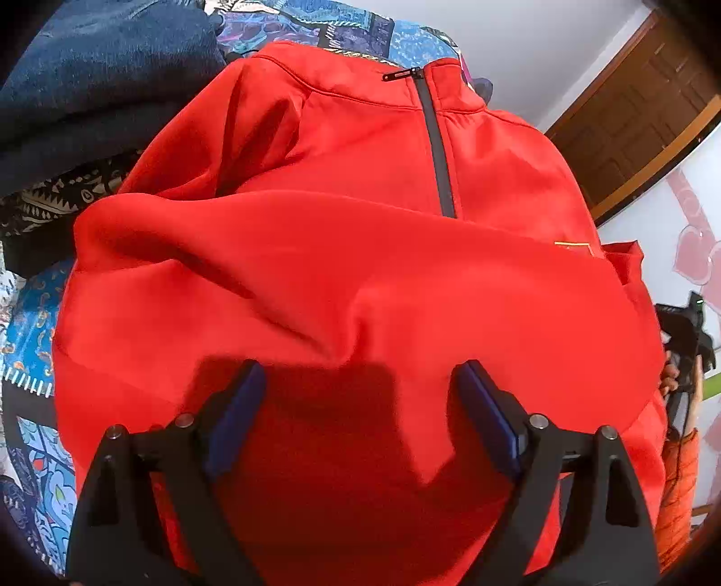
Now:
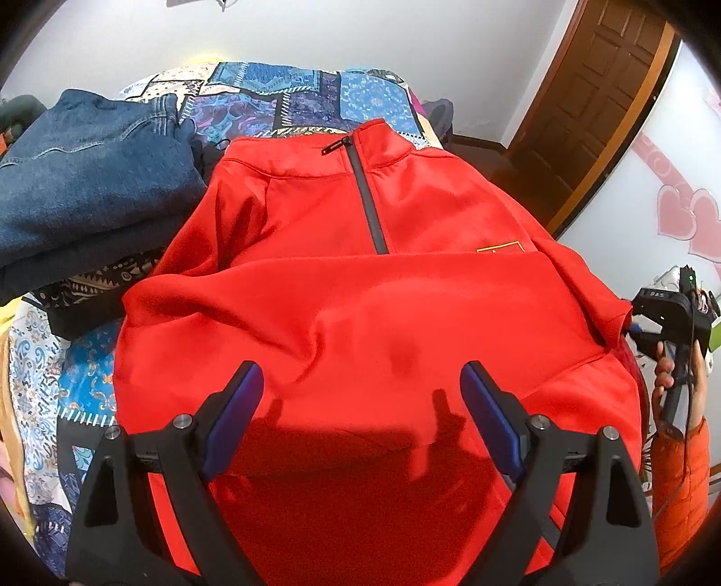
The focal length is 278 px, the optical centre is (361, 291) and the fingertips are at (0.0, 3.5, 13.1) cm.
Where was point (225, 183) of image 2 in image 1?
[253, 73]
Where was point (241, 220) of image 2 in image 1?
[262, 134]
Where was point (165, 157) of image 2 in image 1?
[175, 20]
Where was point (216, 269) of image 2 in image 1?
[214, 193]
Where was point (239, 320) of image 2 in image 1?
[239, 282]
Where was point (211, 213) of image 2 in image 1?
[222, 103]
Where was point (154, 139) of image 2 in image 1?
[167, 8]
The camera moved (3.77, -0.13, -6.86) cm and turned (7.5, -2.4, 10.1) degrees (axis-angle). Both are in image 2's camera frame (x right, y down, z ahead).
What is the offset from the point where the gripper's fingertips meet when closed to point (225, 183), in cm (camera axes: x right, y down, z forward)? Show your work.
Same point in image 1: (253, 73)
Lens distortion: too large to triangulate
Depth ~ 17.8 cm
Right of the camera ~ -10.2 cm
Down from the camera ~ -8.1 cm
Offset = (right, down, depth) - fingertips = (-10.2, -8.1, 17.8) - (0.0, 3.5, 13.1) = (-10.2, -11.6, 4.7) cm
Is that point where the fingertips would close? no
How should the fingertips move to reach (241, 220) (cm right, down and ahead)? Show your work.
Same point in image 1: (262, 134)
Lens distortion: too large to triangulate
Depth ~ 19.7 cm
Right of the camera ~ -9.4 cm
Down from the camera ~ -5.5 cm
Offset = (right, down, depth) - fingertips = (-9.4, -5.5, 19.7) - (0.0, 3.5, 13.1) = (-9.4, -9.0, 6.6) cm
Is that point where the fingertips would close? no
